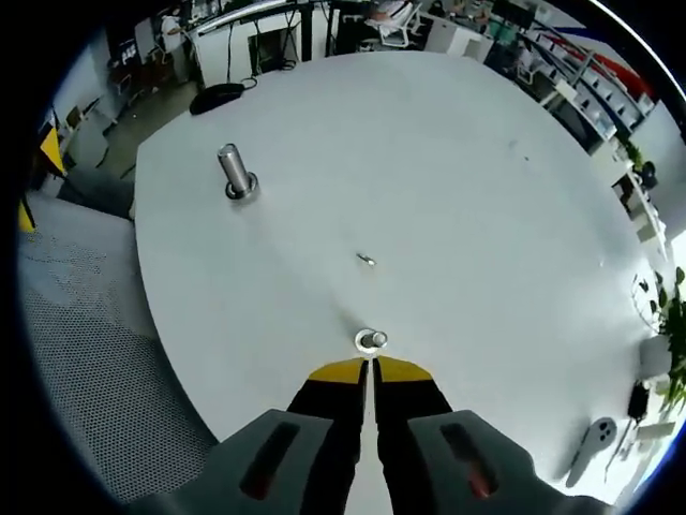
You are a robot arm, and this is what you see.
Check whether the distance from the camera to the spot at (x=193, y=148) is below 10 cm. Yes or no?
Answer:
No
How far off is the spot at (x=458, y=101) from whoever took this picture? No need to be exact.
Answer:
35 cm
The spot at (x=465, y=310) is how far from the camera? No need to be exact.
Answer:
19 cm
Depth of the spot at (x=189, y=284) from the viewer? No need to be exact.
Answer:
17 cm
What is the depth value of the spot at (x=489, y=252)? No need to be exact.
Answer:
22 cm
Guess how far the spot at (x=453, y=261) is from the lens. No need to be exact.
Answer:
21 cm
